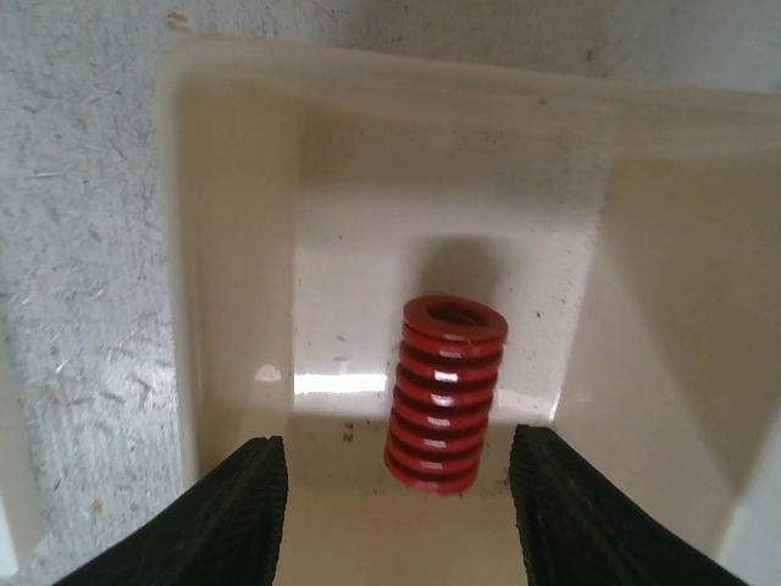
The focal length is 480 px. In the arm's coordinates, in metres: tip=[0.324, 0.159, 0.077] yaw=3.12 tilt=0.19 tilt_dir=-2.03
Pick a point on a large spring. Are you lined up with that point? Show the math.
Large spring: pixel (454, 336)
Going straight down, the gripper lands at: (378, 339)
Offset right in the image ≈ 0.019 m
Offset up in the image ≈ 0.012 m
Image right, in the arm's axes = (cos(yaw), sin(yaw)) = (cos(3.12), sin(3.12)) = (-1.000, 0.022)
Image up, in the arm's axes = (-sin(yaw), cos(yaw)) = (-0.022, -1.000)
Move = offset right × image right + offset up × image up = 0.019 × (-1.000, 0.022) + 0.012 × (-0.022, -1.000) = (-0.019, -0.012) m
Target = tip + move = (0.324, 0.159) + (-0.019, -0.012) = (0.305, 0.147) m
Distance to move = √((-0.019)² + (-0.012)²) = 0.022 m
Lined up (within 0.02 m)? 0.022 ≥ 0.02, so no
